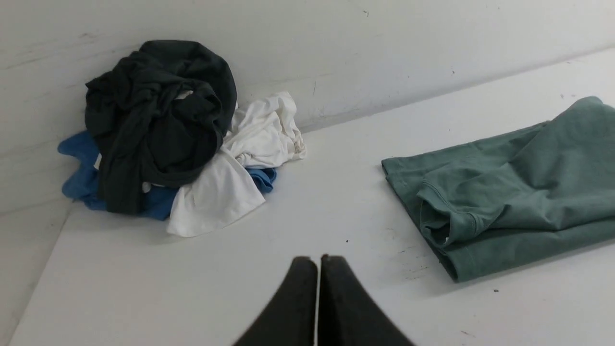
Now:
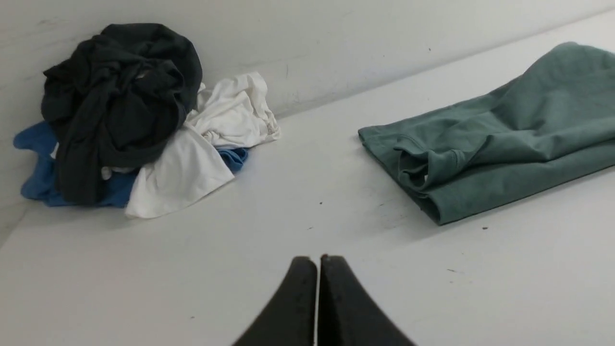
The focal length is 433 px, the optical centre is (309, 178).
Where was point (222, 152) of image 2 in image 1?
[254, 175]
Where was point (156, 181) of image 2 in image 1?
[193, 199]
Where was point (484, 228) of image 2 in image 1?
[495, 290]
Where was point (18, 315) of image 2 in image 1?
[77, 329]
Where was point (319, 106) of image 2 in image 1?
[342, 120]
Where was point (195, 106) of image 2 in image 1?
[229, 127]
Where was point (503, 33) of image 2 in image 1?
[527, 58]
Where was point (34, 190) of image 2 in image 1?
[75, 192]
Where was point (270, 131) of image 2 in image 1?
[297, 150]
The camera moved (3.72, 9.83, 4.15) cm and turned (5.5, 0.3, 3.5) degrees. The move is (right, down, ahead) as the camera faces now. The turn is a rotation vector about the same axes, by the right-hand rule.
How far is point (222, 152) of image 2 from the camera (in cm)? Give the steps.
Match in image 1: (254, 175)
Lens distortion: small
With the camera's turn undone = (254, 175) rotated by (-5.5, -0.3, -3.5) degrees = (253, 220)
Disparity in y = 220 - 152 = 68 px
Pixels from centre = 220 - 178 = 42 px
Depth = (focal length * move down - pixels from centre * move ahead) / disparity = (433 * 9.83 - 42 * 4.15) / 68 = (4256.39 - 174.3) / 68 = 4082.09 / 68 = 60.0 cm
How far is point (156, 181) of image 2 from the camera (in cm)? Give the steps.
Match in image 1: (193, 199)
Lens distortion: small
With the camera's turn undone = (193, 199) rotated by (-5.5, -0.3, -3.5) degrees = (192, 248)
Disparity in y = 248 - 181 = 67 px
Pixels from centre = 248 - 178 = 70 px
Depth = (focal length * move down - pixels from centre * move ahead) / disparity = (433 * 9.83 - 70 * 4.15) / 67 = (4256.39 - 290.5) / 67 = 3965.89 / 67 = 59.2 cm
